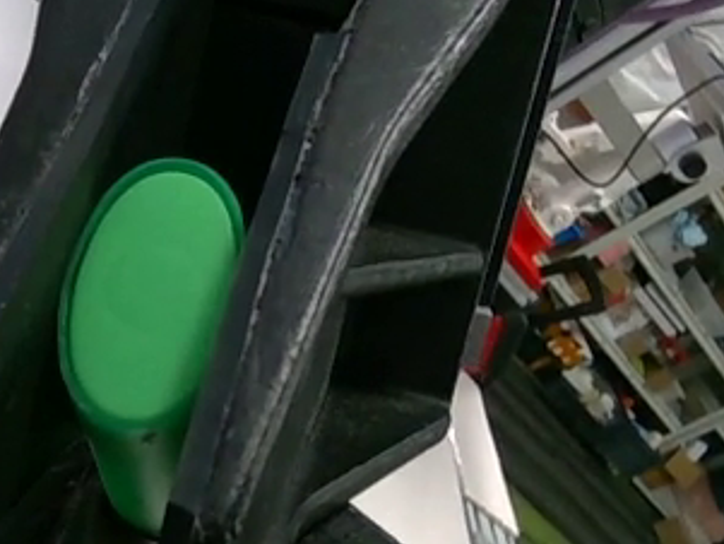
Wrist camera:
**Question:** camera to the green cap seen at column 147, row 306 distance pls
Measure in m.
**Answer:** 0.087 metres

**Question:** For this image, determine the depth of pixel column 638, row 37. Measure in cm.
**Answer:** 81.0 centimetres

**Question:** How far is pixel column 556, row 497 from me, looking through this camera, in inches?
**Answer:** 165.8 inches

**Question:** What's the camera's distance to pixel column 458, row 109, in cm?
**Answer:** 14.2 centimetres

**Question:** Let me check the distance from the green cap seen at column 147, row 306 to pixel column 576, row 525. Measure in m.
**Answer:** 4.389 metres

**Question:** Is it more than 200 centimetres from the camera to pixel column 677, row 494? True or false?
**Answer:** true

